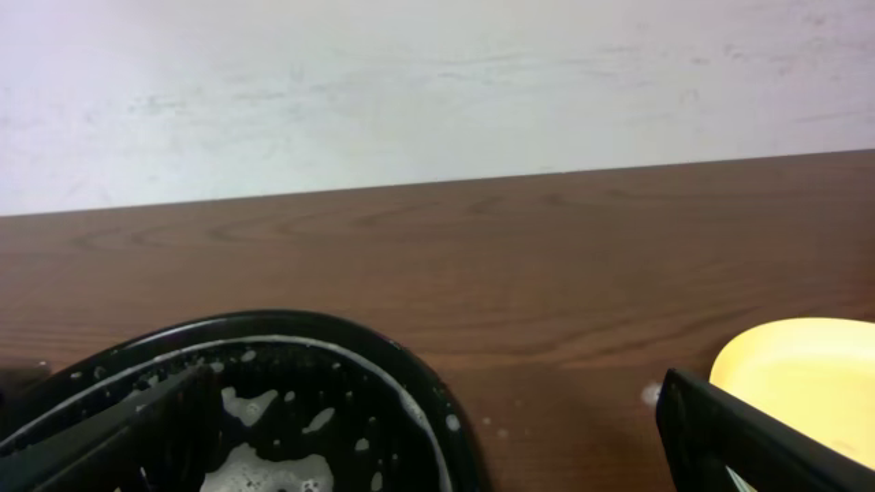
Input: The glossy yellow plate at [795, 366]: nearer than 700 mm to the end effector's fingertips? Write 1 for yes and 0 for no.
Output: 1
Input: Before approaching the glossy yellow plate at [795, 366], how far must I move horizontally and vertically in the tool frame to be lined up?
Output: 230 mm right, 117 mm down
